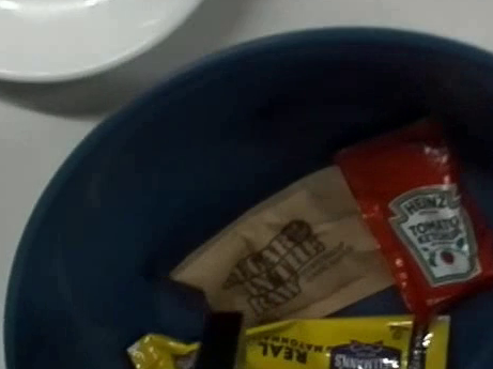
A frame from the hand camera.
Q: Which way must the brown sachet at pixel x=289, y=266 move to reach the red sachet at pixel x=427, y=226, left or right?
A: Right.
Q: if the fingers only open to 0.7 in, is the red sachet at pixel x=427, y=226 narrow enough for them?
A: No.
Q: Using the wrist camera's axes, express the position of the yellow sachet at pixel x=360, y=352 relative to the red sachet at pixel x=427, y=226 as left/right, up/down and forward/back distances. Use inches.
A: 0.8 in left; 1.6 in down; 0.5 in forward.
